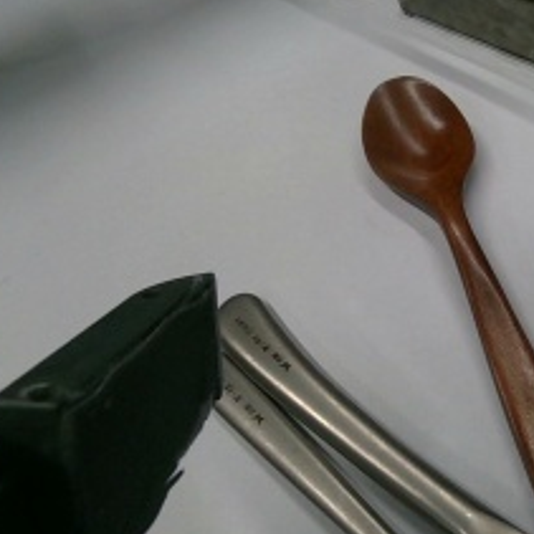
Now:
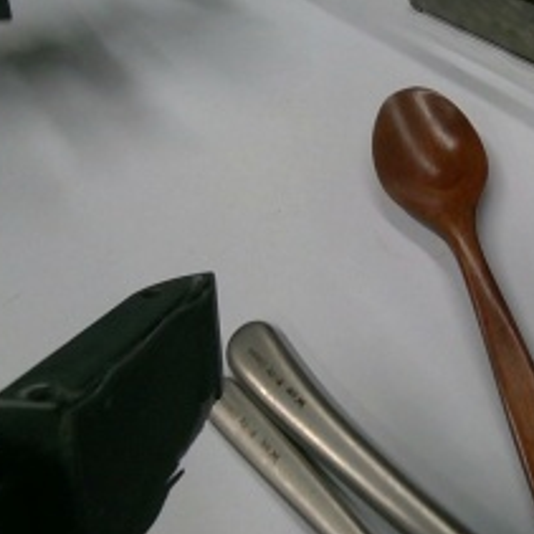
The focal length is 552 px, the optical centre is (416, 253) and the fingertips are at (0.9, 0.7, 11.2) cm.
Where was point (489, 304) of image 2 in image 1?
[475, 271]
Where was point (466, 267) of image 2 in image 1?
[453, 237]
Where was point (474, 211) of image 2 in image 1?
[461, 187]
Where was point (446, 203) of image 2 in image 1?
[434, 180]
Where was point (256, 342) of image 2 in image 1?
[244, 313]
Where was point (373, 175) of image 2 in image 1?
[362, 157]
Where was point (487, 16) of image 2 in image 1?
[475, 16]
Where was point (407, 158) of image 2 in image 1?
[396, 141]
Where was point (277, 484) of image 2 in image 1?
[259, 445]
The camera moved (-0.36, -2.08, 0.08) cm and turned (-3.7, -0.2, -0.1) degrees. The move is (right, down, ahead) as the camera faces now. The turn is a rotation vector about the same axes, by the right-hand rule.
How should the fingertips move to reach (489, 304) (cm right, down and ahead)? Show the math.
Match in image 1: (475, 271)
Lens distortion: small
With the camera's turn undone = (475, 271) rotated by (3.7, 0.2, 0.1) degrees = (477, 235)
Parallax in y = 235 − 304 = -69 px
Pixels from centre = 235 − 253 = -18 px
Depth = (focal length × move down − pixels from centre × move ahead) / parallax = (552 × (-2.08) − (-18) × 0.08) / (-69) = (-1148.16 − (-1.44)) / (-69) = -1146.72 / (-69) = 16.6 cm
Right of the camera = (x − centre x) × depth / focal length = (489 − 416) × 16.6 / 552 = 2.2 cm
Down from the camera = (y − centre y) × depth / focal length = (304 − 253) × 16.6 / 552 = 1.5 cm
Offset = (right, down, depth) − fingertips = (2.2, 1.5, 16.6) − (0.9, 0.7, 11.2) = (1.3, 0.8, 5.4) cm
Between the fingers? no
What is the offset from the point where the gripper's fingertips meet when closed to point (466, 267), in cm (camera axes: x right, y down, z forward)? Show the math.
Match in image 1: (453, 237)
Lens distortion: small
With the camera's turn undone = (453, 237) rotated by (3.7, 0.2, 0.1) degrees = (455, 201)
Parallax in y = 201 − 267 = -66 px
Pixels from centre = 201 − 253 = -52 px
Depth = (focal length × move down − pixels from centre × move ahead) / parallax = (552 × (-2.08) − (-52) × 0.08) / (-66) = (-1148.16 − (-4.16)) / (-66) = -1144 / (-66) = 17.3 cm
Right of the camera = (x − centre x) × depth / focal length = (466 − 416) × 17.3 / 552 = 1.6 cm
Down from the camera = (y − centre y) × depth / focal length = (267 − 253) × 17.3 / 552 = 0.4 cm
Offset = (right, down, depth) − fingertips = (1.6, 0.4, 17.3) − (0.9, 0.7, 11.2) = (0.7, -0.3, 6.1) cm
Between the fingers? no
